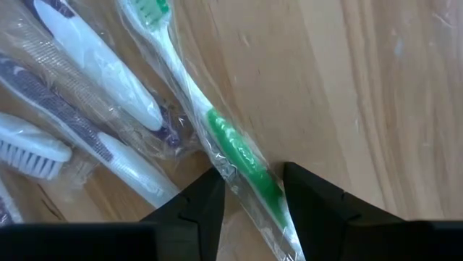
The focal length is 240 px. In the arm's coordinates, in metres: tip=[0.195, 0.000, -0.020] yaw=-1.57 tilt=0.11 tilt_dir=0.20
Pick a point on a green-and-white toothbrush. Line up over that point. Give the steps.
Green-and-white toothbrush: pixel (232, 141)
Spot straight below the gripper: (259, 170)
Gap right in the image ≈ -0.012 m
Gap up in the image ≈ 0.017 m
Image right, in the arm's axes = (cos(yaw), sin(yaw)) = (cos(-1.57), sin(-1.57)) = (0.001, -1.000)
Image up, in the arm's axes = (-sin(yaw), cos(yaw)) = (1.000, 0.001)
Move = gap right × image right + gap up × image up = -0.012 × (0.001, -1.000) + 0.017 × (1.000, 0.001) = (0.017, 0.012) m
New position = tip + move = (0.195, 0.000) + (0.017, 0.012) = (0.212, 0.012) m
Distance to move = √(0.017² + 0.012²) = 0.021 m
Lined up before the move (within 0.02 m)? 0.021 ≥ 0.02, so no
